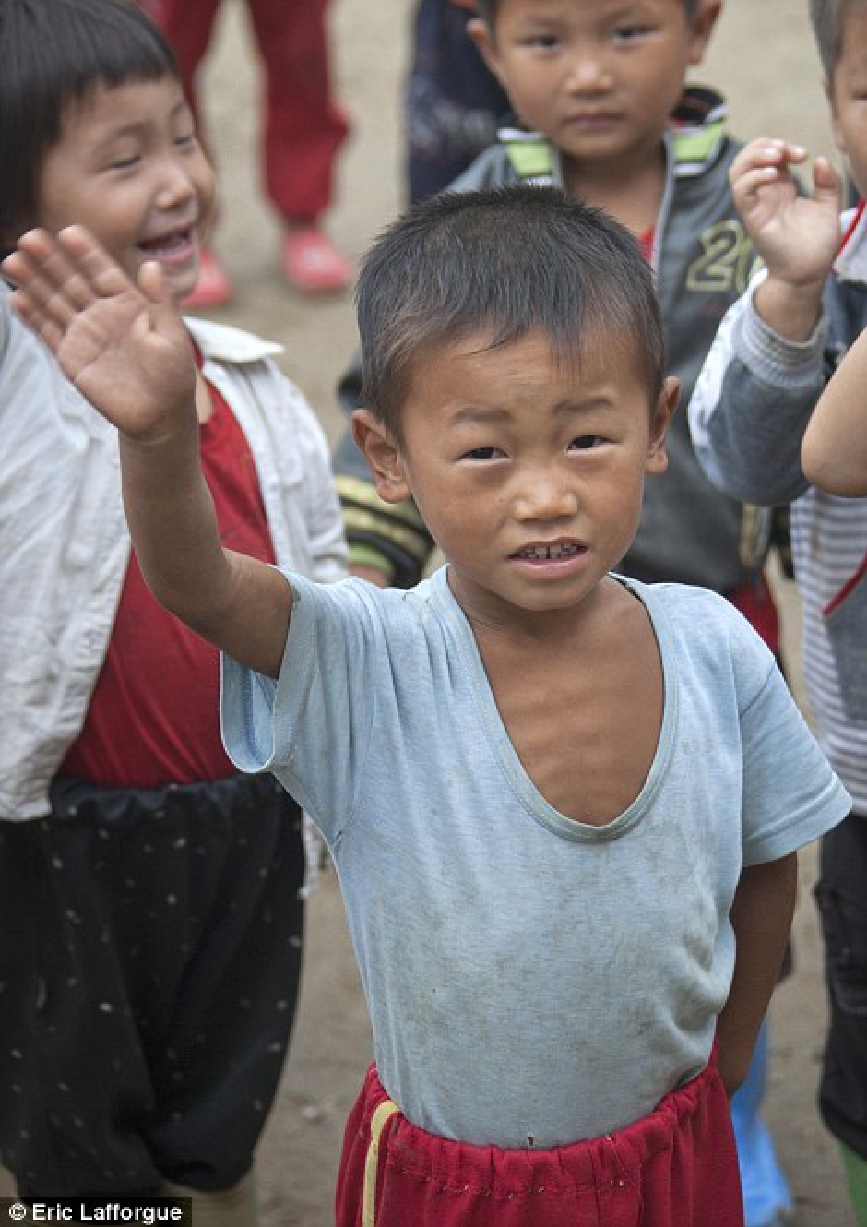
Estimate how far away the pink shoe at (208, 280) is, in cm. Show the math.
Edge pixels: (207, 248), (207, 309)
Real size parallel to the image plane ~ 8.1 cm
Apparent size = 309 - 248 = 61 px
Focal length ~ 4540 px
Depth = focal length * real size / apparent size = 4540 * 8.1 / 61 = 602.9 cm
